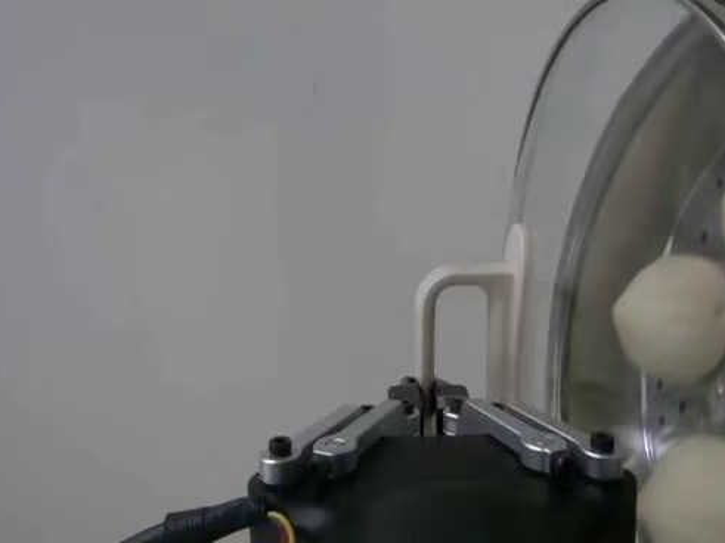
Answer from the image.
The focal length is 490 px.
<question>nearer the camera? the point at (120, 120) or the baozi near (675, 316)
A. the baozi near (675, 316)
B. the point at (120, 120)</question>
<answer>A</answer>
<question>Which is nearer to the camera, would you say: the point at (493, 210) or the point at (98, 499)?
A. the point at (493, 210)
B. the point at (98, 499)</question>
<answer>A</answer>
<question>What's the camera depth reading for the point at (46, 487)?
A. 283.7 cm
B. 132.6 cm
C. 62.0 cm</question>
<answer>C</answer>
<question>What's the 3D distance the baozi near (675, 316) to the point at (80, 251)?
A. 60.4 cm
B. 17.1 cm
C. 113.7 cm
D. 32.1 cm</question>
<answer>A</answer>
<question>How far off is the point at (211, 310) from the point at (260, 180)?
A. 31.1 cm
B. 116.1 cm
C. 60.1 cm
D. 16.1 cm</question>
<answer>D</answer>
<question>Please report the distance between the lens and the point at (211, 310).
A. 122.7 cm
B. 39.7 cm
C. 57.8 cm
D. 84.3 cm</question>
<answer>C</answer>
